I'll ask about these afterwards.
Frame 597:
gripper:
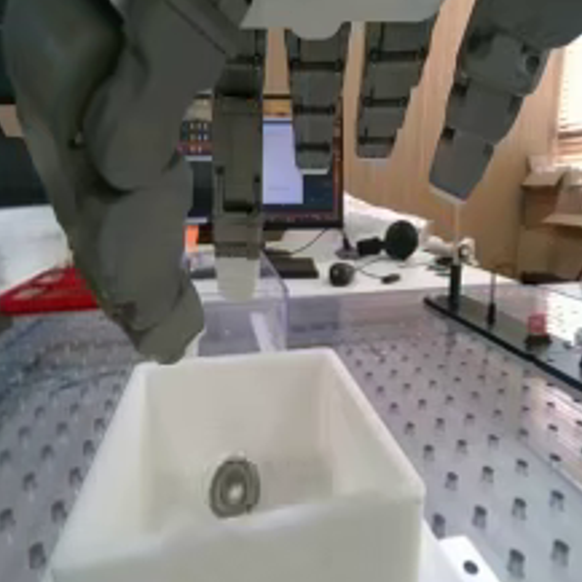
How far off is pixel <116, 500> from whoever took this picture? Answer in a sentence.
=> In camera coordinates, pixel <116, 500> has a depth of 13.5 cm.
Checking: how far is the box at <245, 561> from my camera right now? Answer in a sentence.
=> The distance between the camera and the box at <245, 561> comes out to 10.9 cm.
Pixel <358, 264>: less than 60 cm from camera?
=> No.
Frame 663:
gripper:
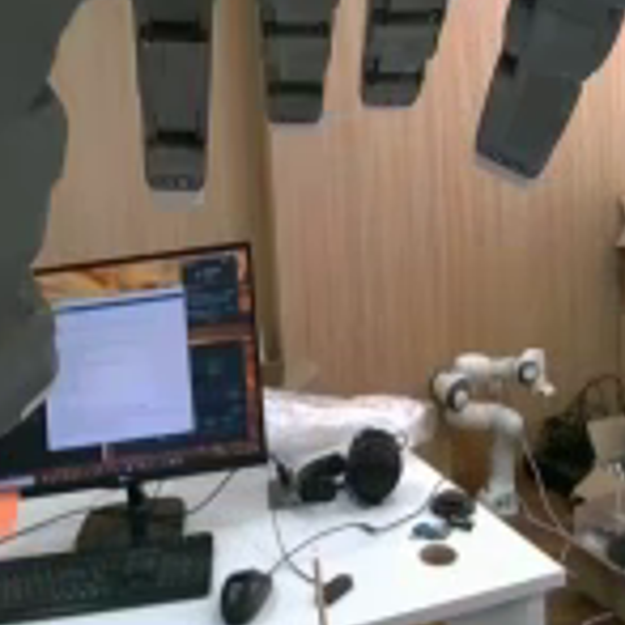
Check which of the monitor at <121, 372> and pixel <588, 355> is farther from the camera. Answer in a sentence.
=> Out of the monitor at <121, 372> and pixel <588, 355>, the one further from the camera is pixel <588, 355>.
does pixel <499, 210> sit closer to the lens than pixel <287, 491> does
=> No.
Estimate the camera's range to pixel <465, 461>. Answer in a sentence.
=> The depth of pixel <465, 461> is 304.9 cm.
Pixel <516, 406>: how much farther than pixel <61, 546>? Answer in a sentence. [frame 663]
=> Seen from the camera, pixel <516, 406> lies further off than pixel <61, 546> by about 210.7 cm.
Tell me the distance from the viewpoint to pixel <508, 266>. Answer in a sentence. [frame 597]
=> From the lens, pixel <508, 266> is about 332.2 cm away.
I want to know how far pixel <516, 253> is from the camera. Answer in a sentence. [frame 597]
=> Pixel <516, 253> sits 331.7 cm from the camera.
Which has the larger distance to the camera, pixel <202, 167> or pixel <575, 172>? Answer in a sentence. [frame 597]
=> Out of pixel <202, 167> and pixel <575, 172>, the one further from the camera is pixel <575, 172>.
